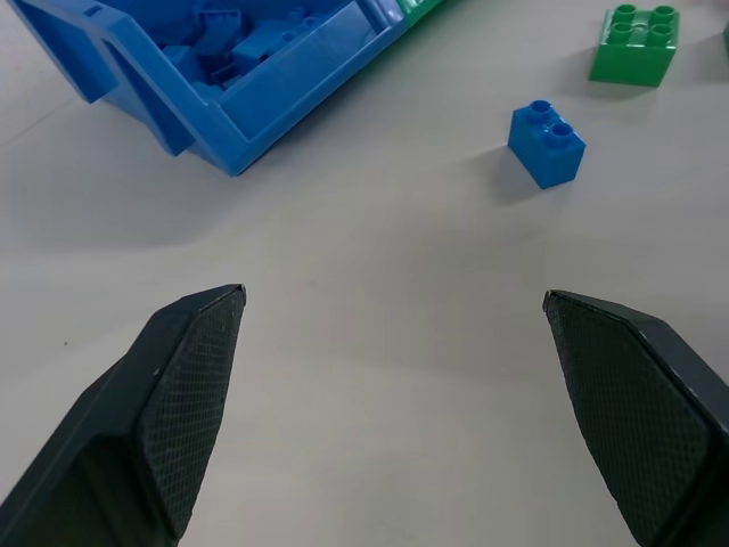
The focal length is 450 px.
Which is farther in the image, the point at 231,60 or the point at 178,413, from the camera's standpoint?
the point at 231,60

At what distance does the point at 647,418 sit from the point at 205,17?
0.308 m

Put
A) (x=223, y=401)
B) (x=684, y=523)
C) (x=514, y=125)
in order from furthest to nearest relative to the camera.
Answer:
(x=514, y=125) > (x=223, y=401) > (x=684, y=523)

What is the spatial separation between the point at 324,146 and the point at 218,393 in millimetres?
166

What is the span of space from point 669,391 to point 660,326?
1.4cm

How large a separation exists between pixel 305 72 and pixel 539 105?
10.4cm

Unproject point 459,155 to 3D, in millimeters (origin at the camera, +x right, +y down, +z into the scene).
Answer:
(44, -56, 208)

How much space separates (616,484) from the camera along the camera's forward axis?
0.074 metres

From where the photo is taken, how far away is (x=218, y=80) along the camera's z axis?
0.749ft

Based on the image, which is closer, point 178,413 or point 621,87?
point 178,413

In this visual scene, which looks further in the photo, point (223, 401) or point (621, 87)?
point (621, 87)

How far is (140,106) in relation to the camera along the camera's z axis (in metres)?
0.202

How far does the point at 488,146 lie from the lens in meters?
0.209

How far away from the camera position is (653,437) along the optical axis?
2.61 inches

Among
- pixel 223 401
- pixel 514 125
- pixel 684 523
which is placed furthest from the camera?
pixel 514 125

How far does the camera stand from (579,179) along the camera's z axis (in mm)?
190

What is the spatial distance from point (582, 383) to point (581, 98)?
18.0 cm

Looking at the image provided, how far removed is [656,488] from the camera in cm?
6.5

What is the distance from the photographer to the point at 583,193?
0.610 feet

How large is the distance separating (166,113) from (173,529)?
18.8 cm

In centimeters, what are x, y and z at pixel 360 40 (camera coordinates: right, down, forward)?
(-0.2, -11.3, 21.5)

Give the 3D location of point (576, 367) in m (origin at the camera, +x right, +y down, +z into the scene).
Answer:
(0.043, 0.018, 0.089)

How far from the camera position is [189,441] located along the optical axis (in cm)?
7.0
